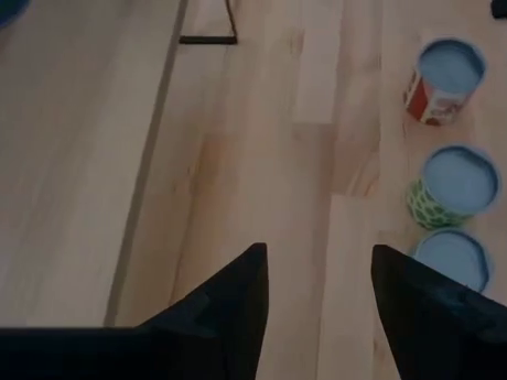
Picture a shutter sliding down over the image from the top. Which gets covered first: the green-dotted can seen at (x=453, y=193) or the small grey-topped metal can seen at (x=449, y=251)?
The green-dotted can.
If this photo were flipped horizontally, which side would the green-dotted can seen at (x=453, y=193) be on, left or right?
Left.
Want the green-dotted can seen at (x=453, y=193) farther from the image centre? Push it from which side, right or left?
Left.
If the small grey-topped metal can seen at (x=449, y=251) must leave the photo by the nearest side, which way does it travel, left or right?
Right.
